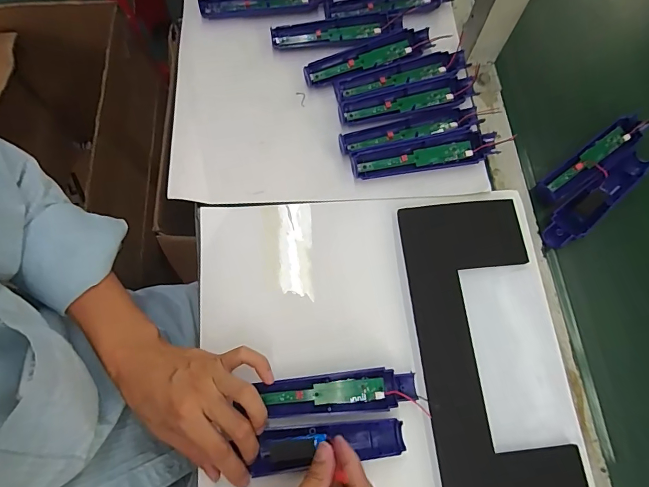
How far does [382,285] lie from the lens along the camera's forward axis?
440 millimetres

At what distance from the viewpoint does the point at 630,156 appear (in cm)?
48.8

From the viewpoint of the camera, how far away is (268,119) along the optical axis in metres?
0.48

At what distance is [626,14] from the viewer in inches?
30.20

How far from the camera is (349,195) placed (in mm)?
455

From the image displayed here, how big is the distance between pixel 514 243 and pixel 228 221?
321mm

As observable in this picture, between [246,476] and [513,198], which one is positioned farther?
[513,198]

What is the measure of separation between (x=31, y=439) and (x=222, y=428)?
0.13m

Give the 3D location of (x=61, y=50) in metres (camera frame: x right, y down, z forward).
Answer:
(-0.606, -0.446, 0.914)

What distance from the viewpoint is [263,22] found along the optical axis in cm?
52.2

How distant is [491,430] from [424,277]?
162 mm

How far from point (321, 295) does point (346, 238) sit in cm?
7.0

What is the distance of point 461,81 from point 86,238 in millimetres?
462

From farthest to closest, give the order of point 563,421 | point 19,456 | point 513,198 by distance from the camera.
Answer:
point 513,198, point 563,421, point 19,456

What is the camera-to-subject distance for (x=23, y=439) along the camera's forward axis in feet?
0.83

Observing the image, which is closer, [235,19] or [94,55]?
[235,19]

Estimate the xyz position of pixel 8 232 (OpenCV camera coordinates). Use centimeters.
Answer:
(-26.6, -0.9, 33.3)

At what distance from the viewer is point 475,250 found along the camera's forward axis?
441mm

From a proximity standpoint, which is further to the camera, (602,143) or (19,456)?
(602,143)

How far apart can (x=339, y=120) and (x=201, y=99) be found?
17.2 centimetres

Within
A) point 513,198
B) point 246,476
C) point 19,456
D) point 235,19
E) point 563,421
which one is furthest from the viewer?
point 235,19

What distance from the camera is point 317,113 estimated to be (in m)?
0.48

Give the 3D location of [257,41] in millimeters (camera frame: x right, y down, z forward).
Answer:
(-86, -261, 512)
